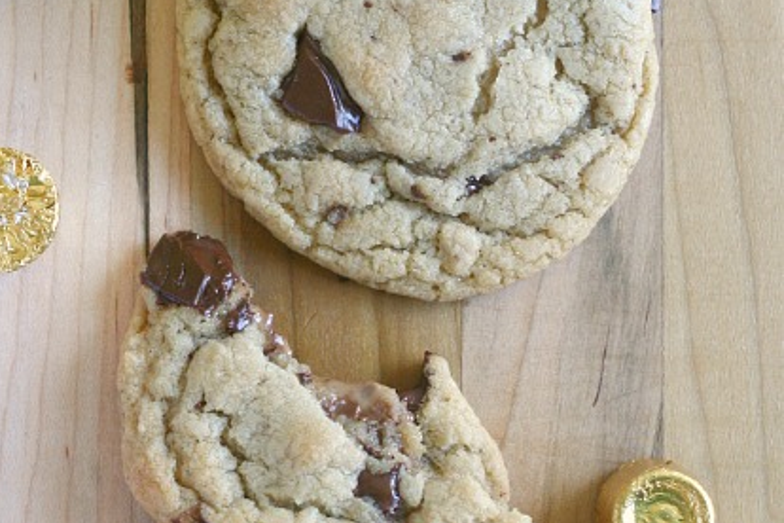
**The broken cookie half at (298, 453) closer than 150 millimeters to the lens? Yes or no?**
no

**Report the depth value at the melted chocolate chunk at (319, 91). Roughly is fine.**
It's 362 millimeters away.

**I'd like to know the distance between the surface at (512, 163) and the chocolate chunk cookie at (417, 40). Roughly is fine.**
I get 25 millimeters.

**What's the z-distance of the chocolate chunk cookie at (417, 40) from the camera? Roughly is fine.**
362 millimeters.

**Please verify whether the lens is less than 200 millimeters from the surface at (239, 59). Yes or no?**
no

